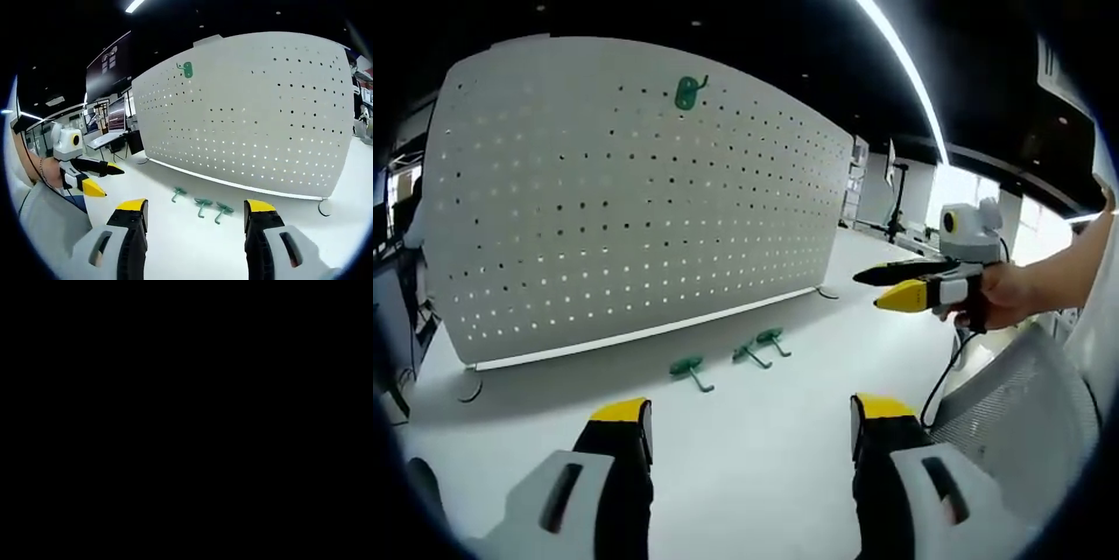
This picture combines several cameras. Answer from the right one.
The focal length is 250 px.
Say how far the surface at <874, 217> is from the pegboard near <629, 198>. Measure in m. 5.251 meters
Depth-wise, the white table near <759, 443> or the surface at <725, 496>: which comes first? The surface at <725, 496>
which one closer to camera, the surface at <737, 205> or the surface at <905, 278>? The surface at <905, 278>
